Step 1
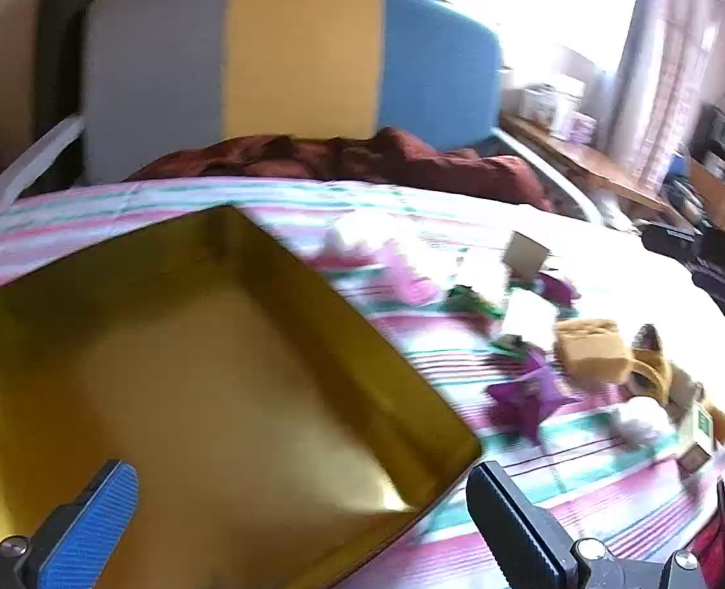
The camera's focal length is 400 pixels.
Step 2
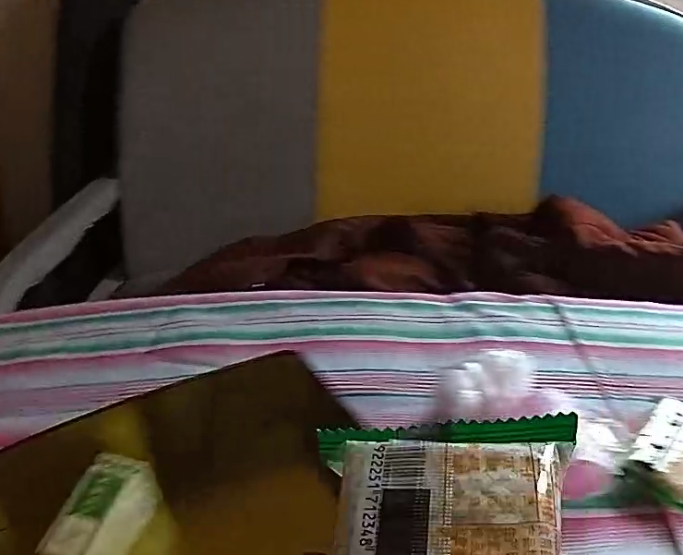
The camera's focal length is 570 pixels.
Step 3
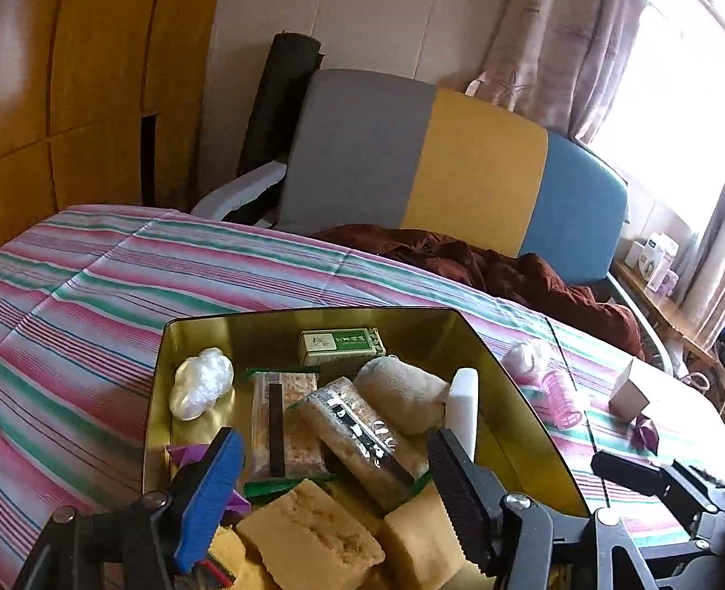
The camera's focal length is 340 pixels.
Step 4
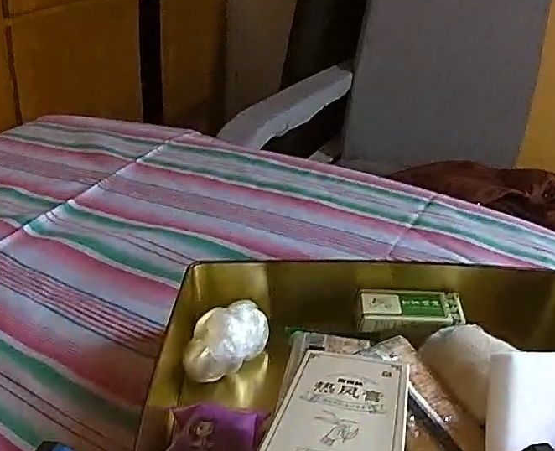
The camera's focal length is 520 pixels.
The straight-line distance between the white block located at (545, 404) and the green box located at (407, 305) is 12.0 cm.
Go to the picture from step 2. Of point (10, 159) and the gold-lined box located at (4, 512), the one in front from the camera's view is the gold-lined box located at (4, 512).
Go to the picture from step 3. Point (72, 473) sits 14.5 cm from the camera.
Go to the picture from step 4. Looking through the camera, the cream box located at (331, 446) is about 16.9 cm away.
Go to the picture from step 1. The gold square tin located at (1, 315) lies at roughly 21.0 cm from the camera.
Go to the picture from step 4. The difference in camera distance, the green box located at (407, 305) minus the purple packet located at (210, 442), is 9.8 cm.
